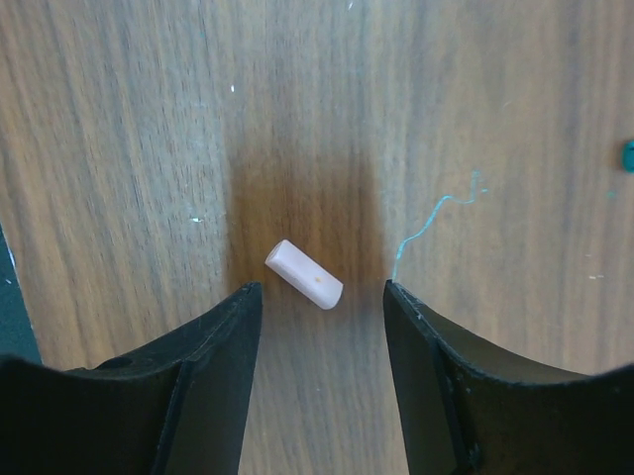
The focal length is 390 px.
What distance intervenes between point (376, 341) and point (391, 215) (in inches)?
2.19

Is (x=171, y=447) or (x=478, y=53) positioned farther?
(x=478, y=53)

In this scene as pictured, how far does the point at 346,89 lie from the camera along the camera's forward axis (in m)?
0.137

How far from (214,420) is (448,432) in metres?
0.050

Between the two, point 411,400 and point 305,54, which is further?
point 305,54

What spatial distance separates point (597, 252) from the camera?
16.4 cm

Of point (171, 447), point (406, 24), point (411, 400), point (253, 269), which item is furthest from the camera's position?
point (253, 269)

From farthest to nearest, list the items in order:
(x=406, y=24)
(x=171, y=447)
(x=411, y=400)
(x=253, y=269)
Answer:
1. (x=253, y=269)
2. (x=406, y=24)
3. (x=411, y=400)
4. (x=171, y=447)

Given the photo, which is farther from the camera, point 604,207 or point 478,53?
point 604,207

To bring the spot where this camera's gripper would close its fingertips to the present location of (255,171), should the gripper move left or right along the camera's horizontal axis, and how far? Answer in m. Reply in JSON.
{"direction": "left", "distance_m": 0.024}

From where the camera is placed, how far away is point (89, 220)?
142 millimetres

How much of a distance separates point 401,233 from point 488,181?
0.039 meters

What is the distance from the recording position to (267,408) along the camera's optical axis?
0.173m

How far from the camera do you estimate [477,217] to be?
155 mm

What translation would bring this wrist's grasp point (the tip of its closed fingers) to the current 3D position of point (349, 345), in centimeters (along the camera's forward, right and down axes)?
(1.7, 1.2, 2.6)

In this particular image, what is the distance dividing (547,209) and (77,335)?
19.6 centimetres

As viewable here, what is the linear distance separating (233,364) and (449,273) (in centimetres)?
9.7

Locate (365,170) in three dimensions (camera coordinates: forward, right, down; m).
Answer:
(0.145, 0.015, -0.027)

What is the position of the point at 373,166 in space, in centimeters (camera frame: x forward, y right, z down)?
(14.5, 1.8, -2.9)

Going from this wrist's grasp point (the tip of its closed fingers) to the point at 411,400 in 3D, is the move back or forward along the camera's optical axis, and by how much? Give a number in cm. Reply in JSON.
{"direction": "back", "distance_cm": 4.8}

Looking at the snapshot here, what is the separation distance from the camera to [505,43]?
136mm

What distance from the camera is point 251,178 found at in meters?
0.143

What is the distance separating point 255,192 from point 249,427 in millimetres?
107

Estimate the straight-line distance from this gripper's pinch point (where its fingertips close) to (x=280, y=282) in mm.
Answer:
18

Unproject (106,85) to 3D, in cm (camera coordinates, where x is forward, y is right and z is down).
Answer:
(13.0, -7.4, -5.3)

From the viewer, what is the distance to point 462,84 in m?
0.139

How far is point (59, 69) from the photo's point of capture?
127 mm
